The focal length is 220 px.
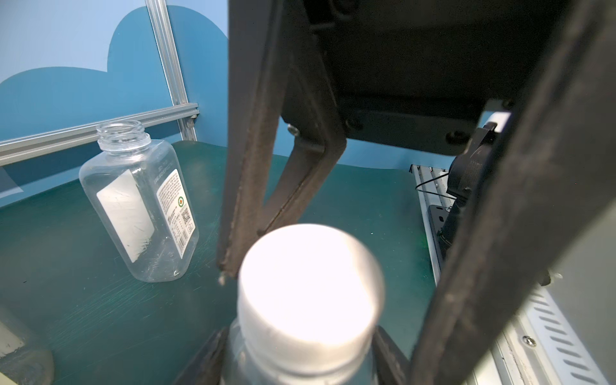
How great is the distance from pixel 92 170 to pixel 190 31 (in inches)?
21.65

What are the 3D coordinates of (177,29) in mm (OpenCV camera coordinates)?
(-325, -434, 554)

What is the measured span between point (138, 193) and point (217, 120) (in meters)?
0.524

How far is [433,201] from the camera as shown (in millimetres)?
403

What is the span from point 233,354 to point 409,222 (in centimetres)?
34.7

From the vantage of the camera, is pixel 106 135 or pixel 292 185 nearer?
pixel 292 185

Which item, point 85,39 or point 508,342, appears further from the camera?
point 85,39

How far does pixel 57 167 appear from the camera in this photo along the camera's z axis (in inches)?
16.74

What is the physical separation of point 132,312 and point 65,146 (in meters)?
0.396

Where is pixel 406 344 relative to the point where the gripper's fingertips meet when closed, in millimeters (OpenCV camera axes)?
(99, 70, 111)

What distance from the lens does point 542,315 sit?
0.766 feet

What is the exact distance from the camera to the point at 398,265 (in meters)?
0.284

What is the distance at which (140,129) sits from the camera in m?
0.200

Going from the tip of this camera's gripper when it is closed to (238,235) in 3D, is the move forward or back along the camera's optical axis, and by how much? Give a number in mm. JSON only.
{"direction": "back", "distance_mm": 22}

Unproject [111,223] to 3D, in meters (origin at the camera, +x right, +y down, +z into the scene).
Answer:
(-0.177, 0.012, 0.198)

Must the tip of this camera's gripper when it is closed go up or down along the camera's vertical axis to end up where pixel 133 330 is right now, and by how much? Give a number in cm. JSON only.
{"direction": "down", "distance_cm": 5.7}

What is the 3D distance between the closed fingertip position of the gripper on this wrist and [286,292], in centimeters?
4.7

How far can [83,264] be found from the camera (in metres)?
0.266

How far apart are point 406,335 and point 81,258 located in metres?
0.393

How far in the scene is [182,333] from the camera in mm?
206

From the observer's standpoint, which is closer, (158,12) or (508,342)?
(508,342)

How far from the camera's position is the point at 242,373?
0.071 m

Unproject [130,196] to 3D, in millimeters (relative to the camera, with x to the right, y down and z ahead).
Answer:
(-153, -11, 190)

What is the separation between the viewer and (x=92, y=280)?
24.8 cm

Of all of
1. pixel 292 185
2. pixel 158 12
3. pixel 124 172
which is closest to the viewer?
pixel 292 185

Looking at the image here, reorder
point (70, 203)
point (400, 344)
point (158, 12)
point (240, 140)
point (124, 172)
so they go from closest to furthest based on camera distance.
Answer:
point (240, 140)
point (124, 172)
point (400, 344)
point (70, 203)
point (158, 12)

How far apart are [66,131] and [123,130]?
1.224 ft
